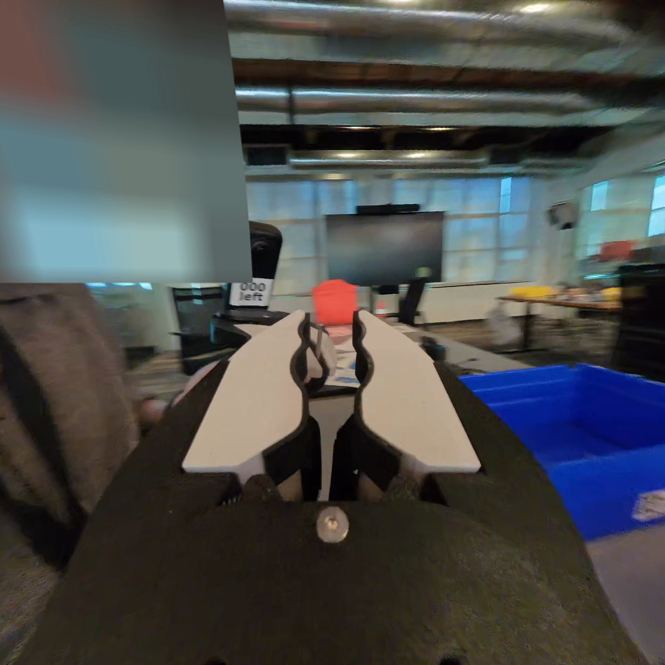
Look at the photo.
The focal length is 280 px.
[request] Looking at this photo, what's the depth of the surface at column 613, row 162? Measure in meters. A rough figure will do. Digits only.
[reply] 4.50
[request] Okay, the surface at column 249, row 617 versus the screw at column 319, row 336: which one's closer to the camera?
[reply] surface at column 249, row 617
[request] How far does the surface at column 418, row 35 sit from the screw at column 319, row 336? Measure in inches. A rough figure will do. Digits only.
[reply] 121
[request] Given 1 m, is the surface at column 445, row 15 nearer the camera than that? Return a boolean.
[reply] False
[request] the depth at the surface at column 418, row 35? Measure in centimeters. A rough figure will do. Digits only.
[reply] 215
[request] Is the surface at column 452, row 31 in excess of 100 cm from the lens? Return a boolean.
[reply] True
